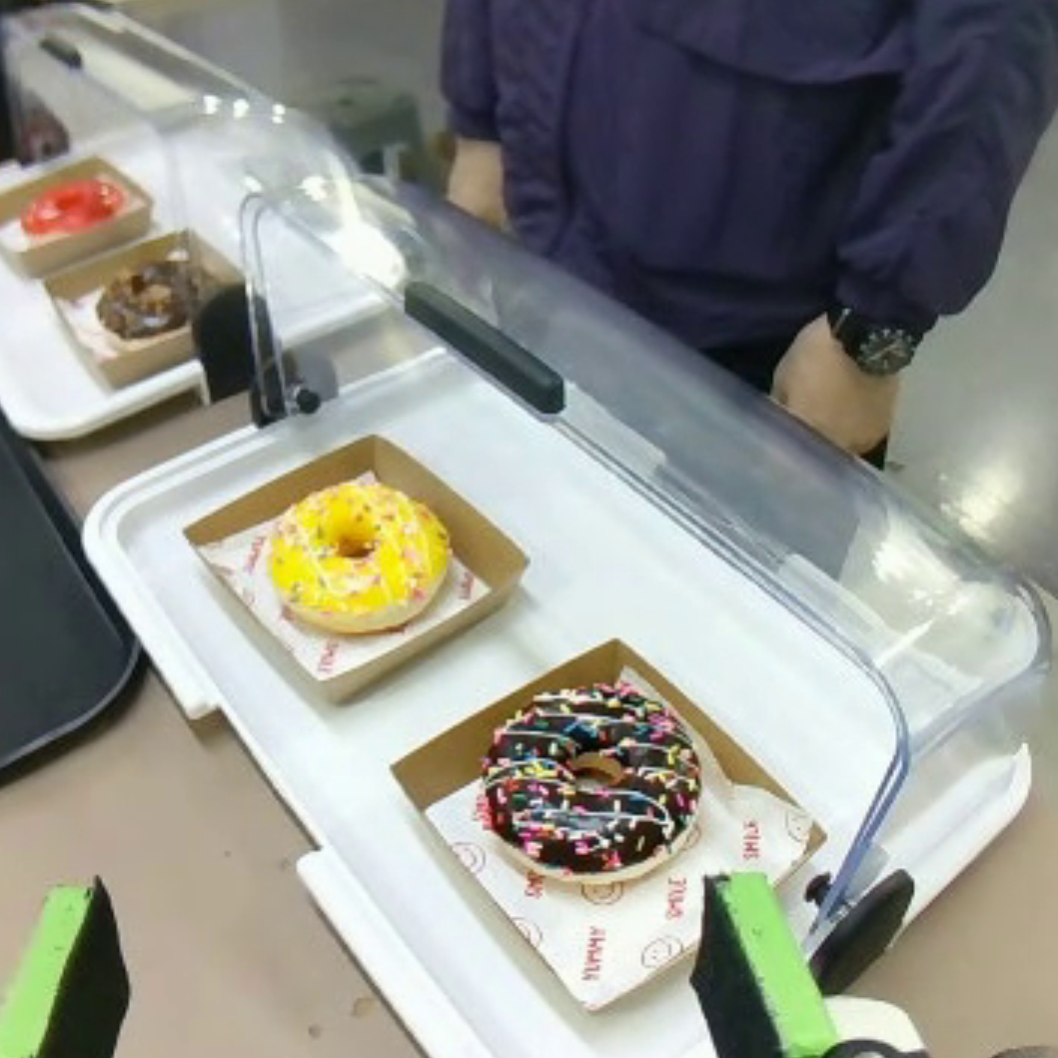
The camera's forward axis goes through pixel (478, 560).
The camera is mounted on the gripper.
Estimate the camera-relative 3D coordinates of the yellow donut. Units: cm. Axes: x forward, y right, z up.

(56.7, -6.1, 0.5)

